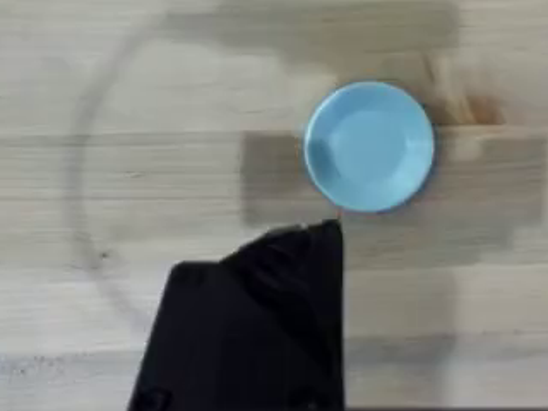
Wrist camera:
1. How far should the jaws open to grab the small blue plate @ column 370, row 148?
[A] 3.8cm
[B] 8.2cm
B
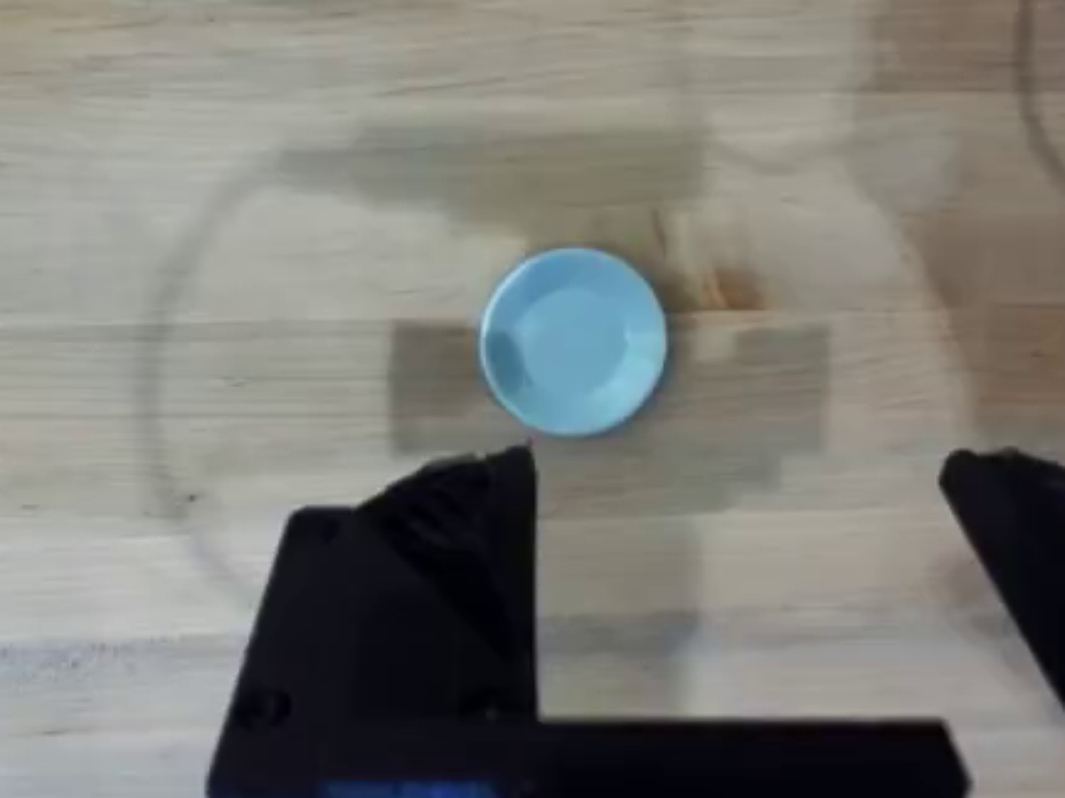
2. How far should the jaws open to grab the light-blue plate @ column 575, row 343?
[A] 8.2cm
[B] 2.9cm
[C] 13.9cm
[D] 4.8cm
A
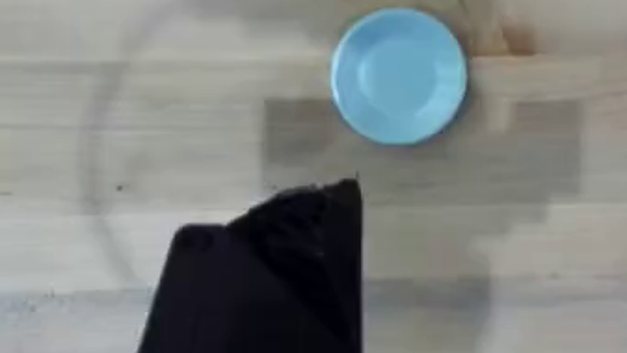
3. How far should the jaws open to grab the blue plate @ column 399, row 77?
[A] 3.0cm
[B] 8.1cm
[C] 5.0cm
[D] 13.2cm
B
